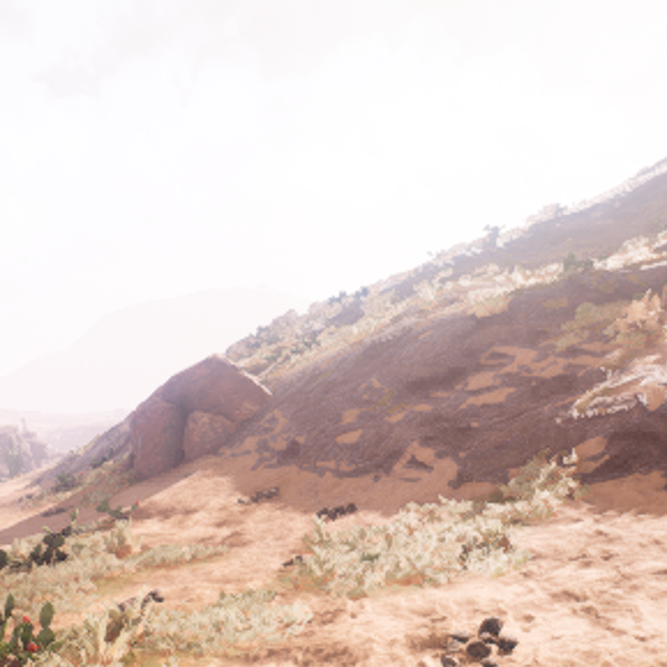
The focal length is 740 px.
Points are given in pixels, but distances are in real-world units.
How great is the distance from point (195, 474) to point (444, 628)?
11.8 m

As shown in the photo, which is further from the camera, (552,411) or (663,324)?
(663,324)

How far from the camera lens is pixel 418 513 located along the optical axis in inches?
340

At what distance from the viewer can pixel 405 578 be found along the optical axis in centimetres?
601

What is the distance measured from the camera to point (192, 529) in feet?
36.3

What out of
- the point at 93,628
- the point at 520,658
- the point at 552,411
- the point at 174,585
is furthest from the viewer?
the point at 552,411

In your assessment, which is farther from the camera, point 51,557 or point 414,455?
point 414,455

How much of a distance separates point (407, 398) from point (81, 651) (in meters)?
9.47

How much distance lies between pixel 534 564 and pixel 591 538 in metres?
0.70

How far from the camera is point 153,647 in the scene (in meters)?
5.04

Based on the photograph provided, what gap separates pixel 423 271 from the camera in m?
27.9

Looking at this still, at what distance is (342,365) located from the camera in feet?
58.2

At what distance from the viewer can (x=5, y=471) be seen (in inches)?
2481

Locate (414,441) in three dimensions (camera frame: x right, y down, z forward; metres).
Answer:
(1.29, 1.78, 11.62)

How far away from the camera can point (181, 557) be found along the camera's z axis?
867 cm

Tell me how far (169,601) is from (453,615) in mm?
3104

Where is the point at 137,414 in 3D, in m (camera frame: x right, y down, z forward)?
(-4.94, 2.13, 18.60)

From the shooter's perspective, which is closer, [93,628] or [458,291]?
[93,628]

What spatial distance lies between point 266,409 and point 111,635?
12.6 metres

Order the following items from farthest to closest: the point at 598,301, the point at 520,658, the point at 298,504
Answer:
the point at 598,301 → the point at 298,504 → the point at 520,658

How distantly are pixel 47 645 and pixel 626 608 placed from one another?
412 cm

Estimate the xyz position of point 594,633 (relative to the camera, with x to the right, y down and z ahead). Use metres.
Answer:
(1.56, 1.81, 4.24)

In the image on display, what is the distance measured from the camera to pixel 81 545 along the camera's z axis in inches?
407
